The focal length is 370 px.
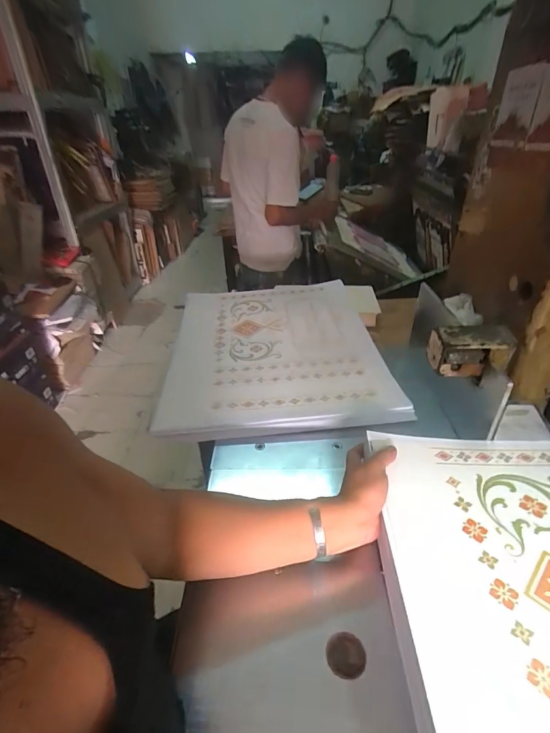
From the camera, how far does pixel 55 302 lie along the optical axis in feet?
6.057

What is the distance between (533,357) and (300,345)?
0.460 metres

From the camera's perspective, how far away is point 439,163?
4.862ft

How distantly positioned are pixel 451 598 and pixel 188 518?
0.947ft

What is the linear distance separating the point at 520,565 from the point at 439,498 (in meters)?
0.103

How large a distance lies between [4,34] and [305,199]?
1.329 m

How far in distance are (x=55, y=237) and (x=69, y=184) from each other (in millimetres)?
413

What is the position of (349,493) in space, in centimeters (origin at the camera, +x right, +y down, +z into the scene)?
(9.2, 15.7, 45.7)

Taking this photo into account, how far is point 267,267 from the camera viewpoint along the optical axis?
1.603 meters

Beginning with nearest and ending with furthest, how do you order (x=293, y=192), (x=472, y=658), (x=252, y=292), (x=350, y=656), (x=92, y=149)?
(x=472, y=658)
(x=350, y=656)
(x=252, y=292)
(x=293, y=192)
(x=92, y=149)

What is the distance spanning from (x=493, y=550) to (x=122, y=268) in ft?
8.907

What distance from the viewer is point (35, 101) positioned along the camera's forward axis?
1588mm

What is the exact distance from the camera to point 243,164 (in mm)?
1354

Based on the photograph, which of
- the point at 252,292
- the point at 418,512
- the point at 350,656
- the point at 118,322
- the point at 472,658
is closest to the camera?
the point at 472,658

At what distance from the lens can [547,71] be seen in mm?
467

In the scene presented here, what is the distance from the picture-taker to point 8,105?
1.582 metres

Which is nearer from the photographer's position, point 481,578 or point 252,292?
point 481,578

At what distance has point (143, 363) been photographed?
2189mm

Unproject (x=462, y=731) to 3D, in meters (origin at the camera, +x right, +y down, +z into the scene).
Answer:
(0.157, 0.305, 0.308)

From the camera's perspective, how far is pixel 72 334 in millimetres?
1778

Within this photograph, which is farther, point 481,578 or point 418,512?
point 418,512

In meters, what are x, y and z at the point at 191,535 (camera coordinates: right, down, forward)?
(-0.089, 0.181, 0.394)
